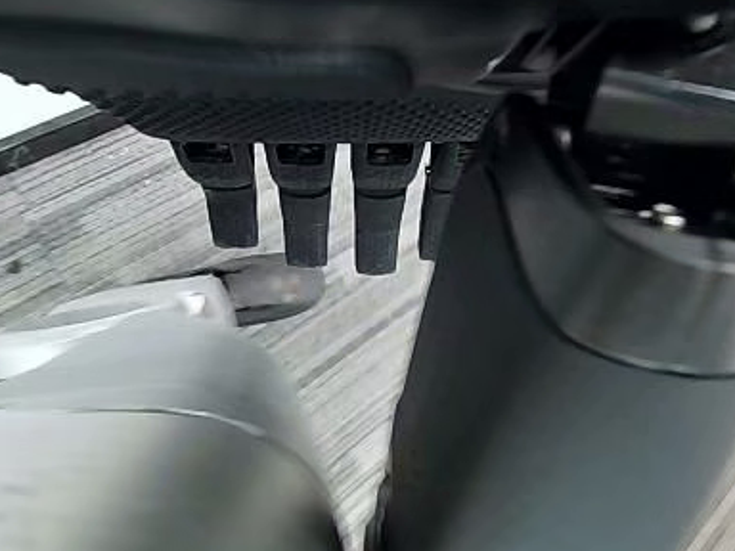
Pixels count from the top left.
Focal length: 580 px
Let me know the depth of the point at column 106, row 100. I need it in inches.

2.8 inches

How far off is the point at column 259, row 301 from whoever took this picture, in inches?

23.4 inches

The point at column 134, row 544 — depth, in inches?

3.4 inches

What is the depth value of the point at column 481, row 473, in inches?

2.7 inches

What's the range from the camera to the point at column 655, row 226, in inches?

2.0 inches

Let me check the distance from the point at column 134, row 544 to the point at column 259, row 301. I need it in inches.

20.2 inches

